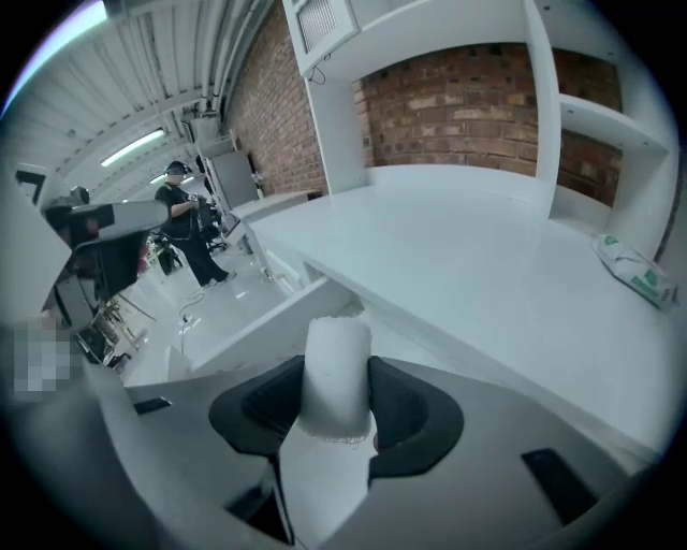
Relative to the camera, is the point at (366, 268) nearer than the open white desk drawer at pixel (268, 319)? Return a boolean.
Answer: true
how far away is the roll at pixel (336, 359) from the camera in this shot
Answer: 9.6 cm
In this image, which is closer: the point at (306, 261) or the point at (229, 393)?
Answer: the point at (229, 393)
